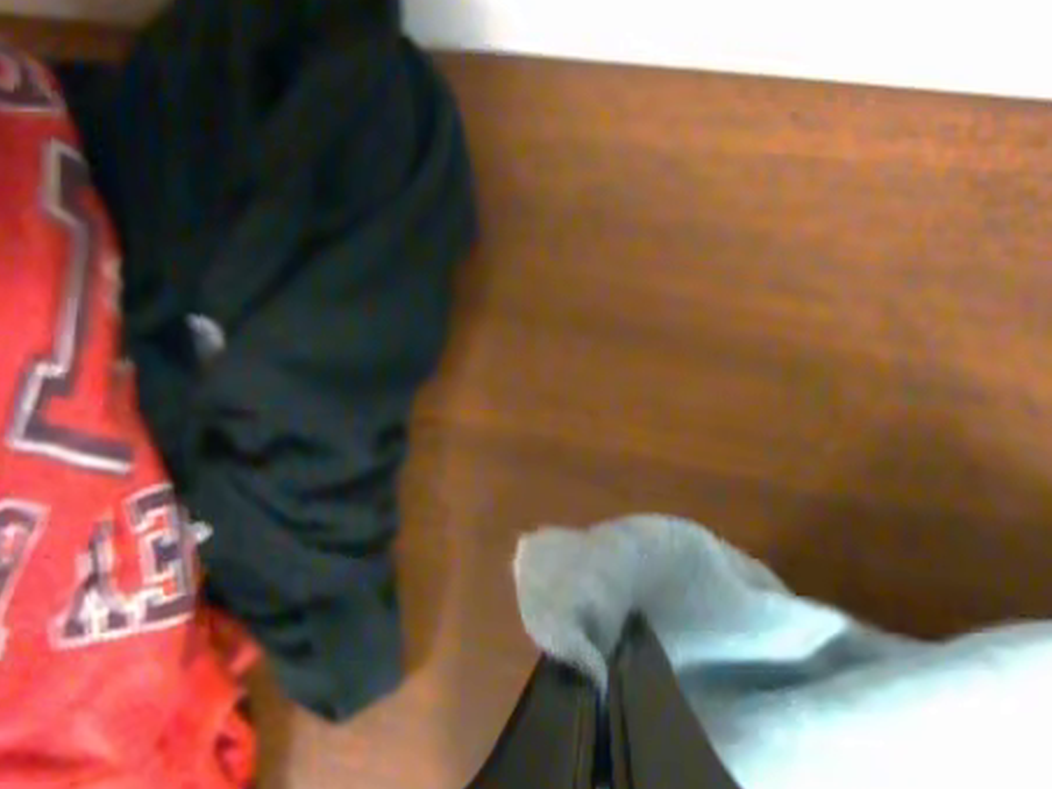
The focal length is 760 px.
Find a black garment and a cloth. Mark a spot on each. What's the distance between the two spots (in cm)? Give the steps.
Black garment: at (271, 122), depth ≈ 25.0 cm
Cloth: at (54, 680), depth ≈ 22.9 cm
Gap in the image plane ≈ 18.7 cm
Depth gap = 25.0 - 22.9 = 2.1 cm
Distance = sqrt(gap in the image plane^2 + depth gap^2) = sqrt(18.7^2 + 2.1^2) = 18.8 cm
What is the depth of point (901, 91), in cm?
27.5
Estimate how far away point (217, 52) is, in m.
0.25
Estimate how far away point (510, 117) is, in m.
0.30
